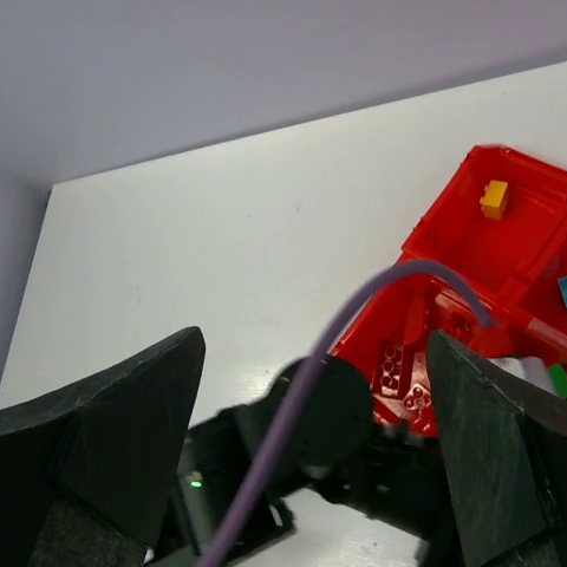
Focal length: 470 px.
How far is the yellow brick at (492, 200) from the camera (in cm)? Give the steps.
Physical span: about 4.0 cm
Opposite edges: (490, 217), (496, 181)
Span in the image = sqrt((496 - 490)^2 + (217 - 181)^2) = 36 px
Depth = focal length * physical span / span in the image = 470 * 4.0 / 36 = 52.2 cm
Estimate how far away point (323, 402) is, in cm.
23.1
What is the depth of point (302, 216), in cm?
65.0
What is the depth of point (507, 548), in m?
0.081
